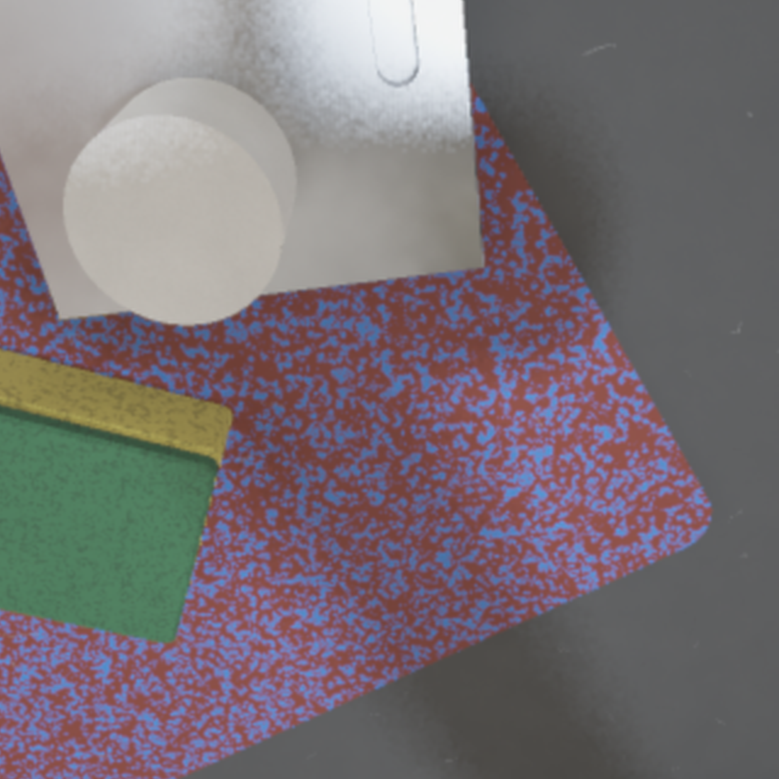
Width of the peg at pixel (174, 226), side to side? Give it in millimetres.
42
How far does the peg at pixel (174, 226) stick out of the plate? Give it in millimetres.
32
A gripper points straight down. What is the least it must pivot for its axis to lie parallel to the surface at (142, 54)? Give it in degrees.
90
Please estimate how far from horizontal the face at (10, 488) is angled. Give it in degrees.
0
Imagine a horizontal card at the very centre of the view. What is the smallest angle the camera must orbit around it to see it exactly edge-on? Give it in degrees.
60
